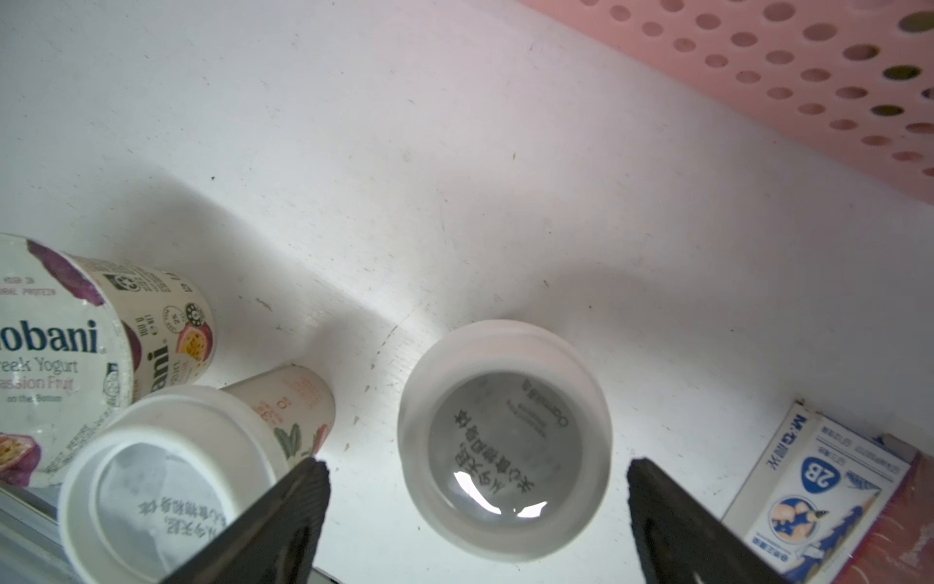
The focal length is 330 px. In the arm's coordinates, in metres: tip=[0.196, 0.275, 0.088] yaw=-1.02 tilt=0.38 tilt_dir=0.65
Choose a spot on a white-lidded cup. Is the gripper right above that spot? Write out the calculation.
White-lidded cup: at (520, 375)
Going straight down, the gripper lands at: (469, 452)
Gap right in the picture ≈ 0.016 m
Gap up in the picture ≈ 0.024 m
Picture right, in the arm's axes = (cos(yaw), sin(yaw)) = (cos(-1.02), sin(-1.02)) = (0.523, -0.852)
Picture up, in the arm's axes = (-sin(yaw), cos(yaw)) = (0.852, 0.523)
Move = gap right × picture right + gap up × picture up = 0.016 × (0.523, -0.852) + 0.024 × (0.852, 0.523) = (0.029, -0.001) m
Target = tip + move = (0.196, 0.275) + (0.029, -0.001) = (0.225, 0.274) m
Length of the move = √(0.029² + (-0.001)²) = 0.029 m
Lined up (within 0.02 m)? 0.029 ≥ 0.02, so no
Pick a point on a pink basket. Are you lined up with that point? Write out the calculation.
Pink basket: at (825, 67)
Going straight down, the gripper lands at: (469, 452)
Gap right in the picture ≈ 0.125 m
Gap up in the picture ≈ 0.123 m
Picture right, in the arm's axes = (cos(yaw), sin(yaw)) = (cos(-1.02), sin(-1.02)) = (0.523, -0.852)
Picture up, in the arm's axes = (-sin(yaw), cos(yaw)) = (0.852, 0.523)
Move = gap right × picture right + gap up × picture up = 0.125 × (0.523, -0.852) + 0.123 × (0.852, 0.523) = (0.170, -0.042) m
Target = tip + move = (0.196, 0.275) + (0.170, -0.042) = (0.366, 0.233) m
Length of the move = √(0.170² + (-0.042)²) = 0.175 m
Lined up (within 0.02 m)? 0.175 ≥ 0.02, so no
